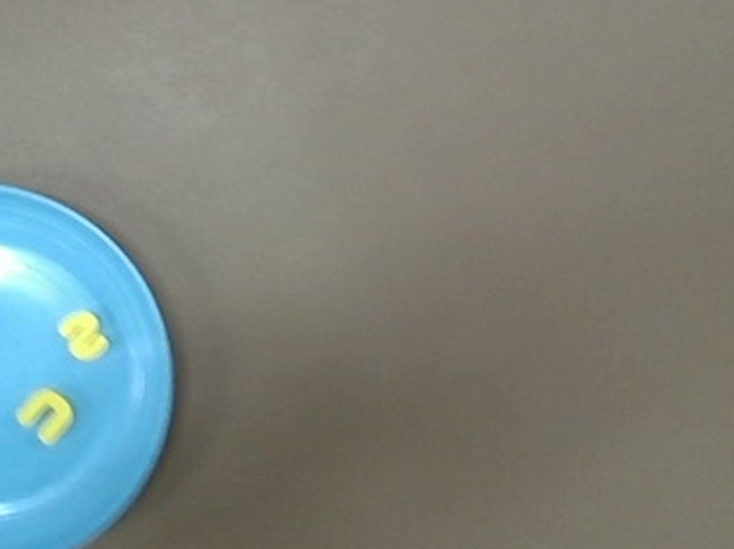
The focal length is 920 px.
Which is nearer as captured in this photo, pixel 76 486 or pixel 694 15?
pixel 76 486

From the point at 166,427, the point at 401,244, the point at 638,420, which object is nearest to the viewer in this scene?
the point at 166,427

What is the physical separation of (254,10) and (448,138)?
0.12m

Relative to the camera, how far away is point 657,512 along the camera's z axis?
532 millimetres

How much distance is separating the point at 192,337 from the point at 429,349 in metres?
0.13

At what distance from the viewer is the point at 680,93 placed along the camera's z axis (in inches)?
20.29

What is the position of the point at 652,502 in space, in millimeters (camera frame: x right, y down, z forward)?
(155, 125, 531)

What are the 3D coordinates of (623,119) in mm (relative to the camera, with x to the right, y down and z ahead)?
(137, -84, 511)

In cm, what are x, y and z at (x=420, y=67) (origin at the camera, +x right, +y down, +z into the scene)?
(2.7, -11.0, 48.8)

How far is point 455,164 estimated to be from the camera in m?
0.50

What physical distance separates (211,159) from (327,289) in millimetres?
92

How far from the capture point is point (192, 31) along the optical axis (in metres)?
0.47

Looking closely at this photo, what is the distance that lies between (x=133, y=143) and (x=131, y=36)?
5.5 centimetres

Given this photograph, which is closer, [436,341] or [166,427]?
[166,427]

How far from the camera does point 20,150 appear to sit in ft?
1.49

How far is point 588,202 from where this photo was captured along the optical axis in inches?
20.11

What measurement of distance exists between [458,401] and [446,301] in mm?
54

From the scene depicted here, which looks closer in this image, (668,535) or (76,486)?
(76,486)

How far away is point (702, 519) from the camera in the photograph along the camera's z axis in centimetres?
53.8

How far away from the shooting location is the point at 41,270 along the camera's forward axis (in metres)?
0.45

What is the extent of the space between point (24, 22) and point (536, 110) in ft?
0.90

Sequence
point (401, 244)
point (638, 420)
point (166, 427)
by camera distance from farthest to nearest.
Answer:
point (638, 420) > point (401, 244) > point (166, 427)

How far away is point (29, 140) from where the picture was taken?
1.493 feet
